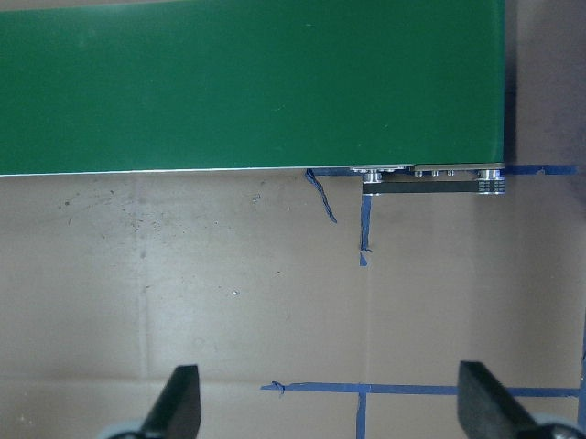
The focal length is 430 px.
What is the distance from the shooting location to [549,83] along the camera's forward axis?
43.1 centimetres

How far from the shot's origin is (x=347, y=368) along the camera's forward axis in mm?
470

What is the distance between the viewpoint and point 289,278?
465mm

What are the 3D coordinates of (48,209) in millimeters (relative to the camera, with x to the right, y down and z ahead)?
(-276, -11, 475)

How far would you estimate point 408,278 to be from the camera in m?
0.457

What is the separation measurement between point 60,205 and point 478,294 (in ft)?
1.531

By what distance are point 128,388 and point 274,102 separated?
0.360 meters

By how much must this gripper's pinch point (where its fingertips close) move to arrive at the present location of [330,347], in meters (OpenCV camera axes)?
(0.027, 0.083, 0.309)

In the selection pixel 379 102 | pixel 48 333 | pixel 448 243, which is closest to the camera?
pixel 379 102

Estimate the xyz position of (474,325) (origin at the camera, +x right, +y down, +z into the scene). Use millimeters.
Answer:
(193, 114, 457)

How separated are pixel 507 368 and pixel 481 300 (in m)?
0.081

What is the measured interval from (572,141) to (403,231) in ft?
0.638

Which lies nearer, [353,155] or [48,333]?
[353,155]

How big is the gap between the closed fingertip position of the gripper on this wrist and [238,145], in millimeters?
264

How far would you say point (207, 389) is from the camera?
0.481m

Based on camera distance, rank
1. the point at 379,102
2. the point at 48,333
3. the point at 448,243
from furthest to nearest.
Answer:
the point at 48,333
the point at 448,243
the point at 379,102

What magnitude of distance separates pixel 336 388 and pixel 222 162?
27.8 centimetres

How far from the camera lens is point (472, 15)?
0.364 metres

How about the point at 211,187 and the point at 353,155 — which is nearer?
the point at 353,155

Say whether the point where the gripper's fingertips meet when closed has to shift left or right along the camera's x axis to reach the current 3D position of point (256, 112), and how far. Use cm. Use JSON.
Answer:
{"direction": "left", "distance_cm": 4.6}

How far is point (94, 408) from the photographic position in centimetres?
49.2

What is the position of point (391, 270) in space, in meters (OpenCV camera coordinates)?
(0.104, 0.055, 0.458)

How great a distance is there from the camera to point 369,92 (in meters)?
0.376

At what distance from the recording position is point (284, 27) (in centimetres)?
37.6

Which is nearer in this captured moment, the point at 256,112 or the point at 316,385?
the point at 256,112

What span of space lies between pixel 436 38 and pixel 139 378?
0.467m

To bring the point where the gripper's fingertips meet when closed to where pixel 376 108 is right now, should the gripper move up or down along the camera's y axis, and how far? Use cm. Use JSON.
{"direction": "up", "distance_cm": 15.6}
